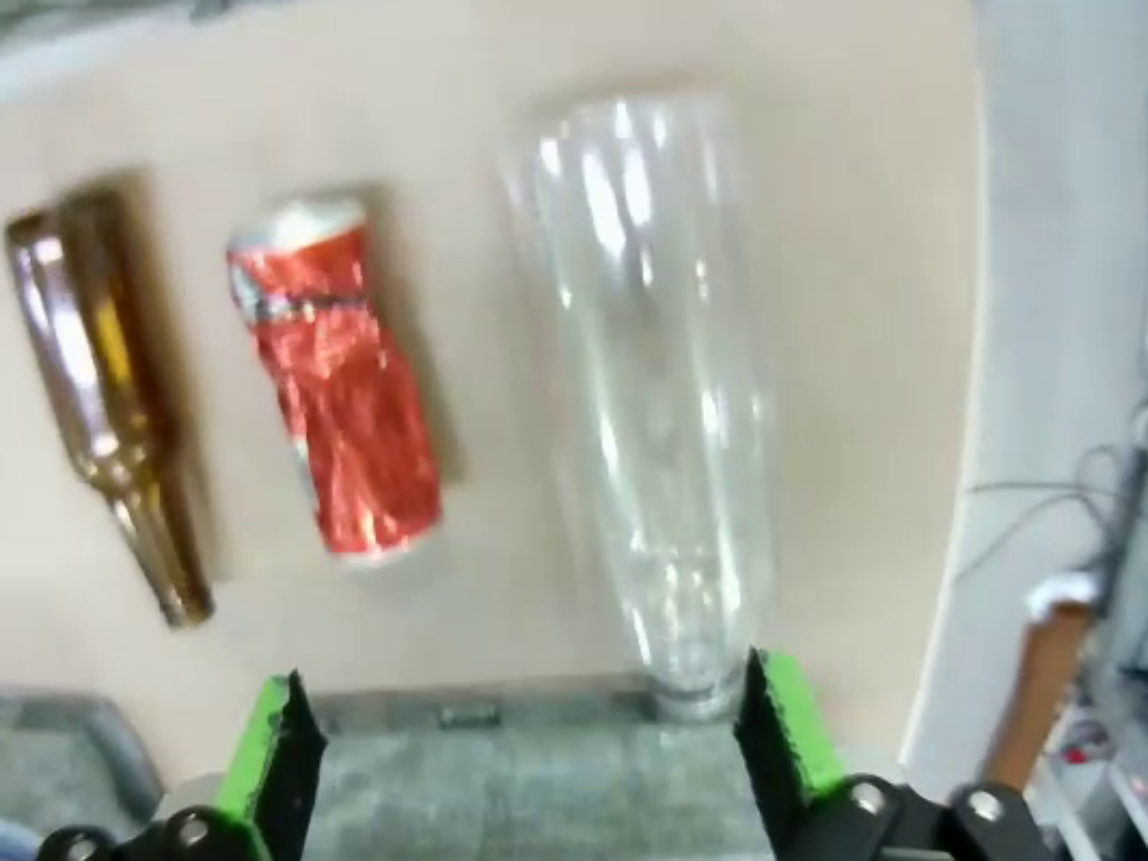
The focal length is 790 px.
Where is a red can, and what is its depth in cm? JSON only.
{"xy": [335, 363], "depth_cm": 26.2}
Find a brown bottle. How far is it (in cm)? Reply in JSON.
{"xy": [65, 251], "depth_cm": 25.1}
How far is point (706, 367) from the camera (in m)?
0.288
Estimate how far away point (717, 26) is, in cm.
23.6
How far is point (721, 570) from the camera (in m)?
0.329
